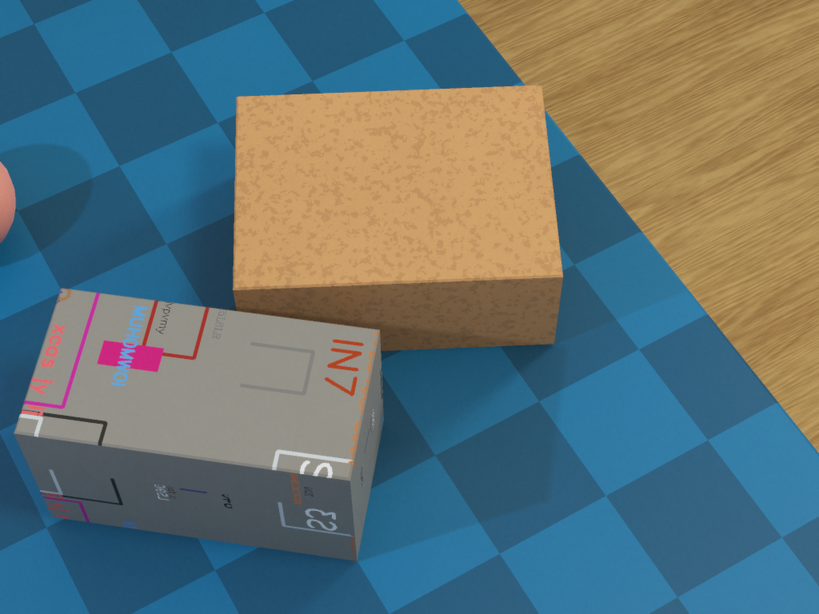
pixel 329,489 distance from the box at 400,214 = 133 millimetres
distance pixel 711,202 to pixel 302,3 = 1055 millimetres
the box at 400,214 depth value = 668 millimetres
